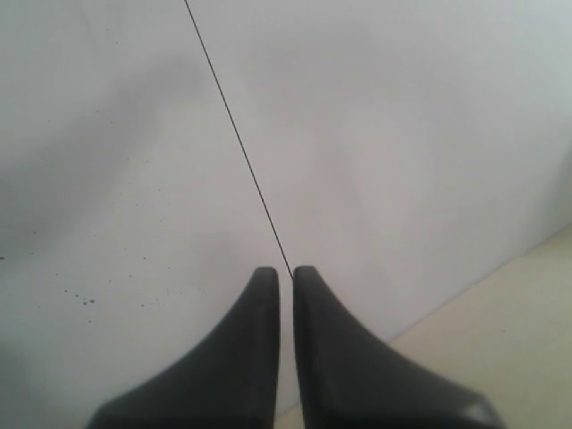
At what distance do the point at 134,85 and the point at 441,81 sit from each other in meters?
0.590

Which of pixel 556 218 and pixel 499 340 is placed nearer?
pixel 499 340

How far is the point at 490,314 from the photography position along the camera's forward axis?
2.804 ft

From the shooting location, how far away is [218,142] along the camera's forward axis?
0.719 metres

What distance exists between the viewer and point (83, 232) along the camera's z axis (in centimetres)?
64.4

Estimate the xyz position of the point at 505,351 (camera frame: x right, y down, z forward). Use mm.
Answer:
(360, 255, 723)

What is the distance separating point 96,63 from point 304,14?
0.352 metres

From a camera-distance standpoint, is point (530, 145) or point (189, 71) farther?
point (530, 145)

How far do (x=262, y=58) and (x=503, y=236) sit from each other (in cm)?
67.5

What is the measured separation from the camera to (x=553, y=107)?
1.026 m

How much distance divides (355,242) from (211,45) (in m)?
0.433

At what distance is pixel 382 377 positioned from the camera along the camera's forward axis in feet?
0.200

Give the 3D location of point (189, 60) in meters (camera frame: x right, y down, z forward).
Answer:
(-0.150, -0.212, 0.698)

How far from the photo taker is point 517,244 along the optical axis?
3.349ft

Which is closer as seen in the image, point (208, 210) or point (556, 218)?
point (208, 210)

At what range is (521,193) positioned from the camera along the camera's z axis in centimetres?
101.1

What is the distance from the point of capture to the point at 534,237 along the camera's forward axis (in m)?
1.040
